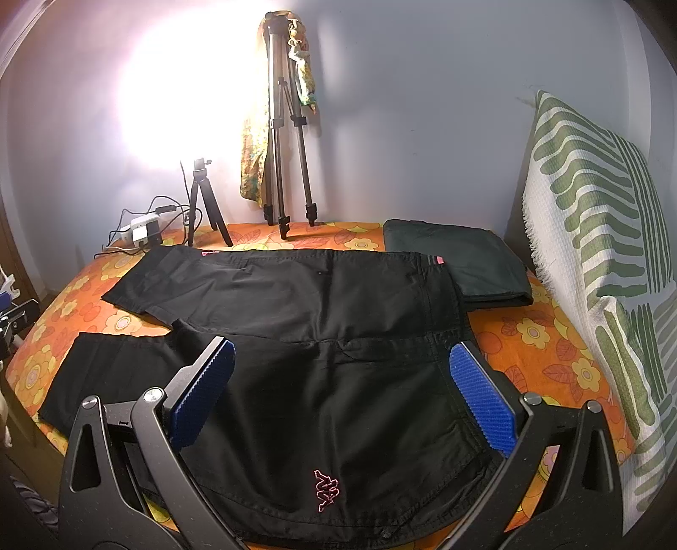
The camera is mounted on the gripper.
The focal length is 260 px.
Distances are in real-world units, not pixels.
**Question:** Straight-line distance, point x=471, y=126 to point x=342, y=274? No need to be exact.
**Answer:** Around 468 mm

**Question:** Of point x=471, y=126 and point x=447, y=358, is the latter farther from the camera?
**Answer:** Nope

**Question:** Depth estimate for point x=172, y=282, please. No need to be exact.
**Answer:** Around 428 mm

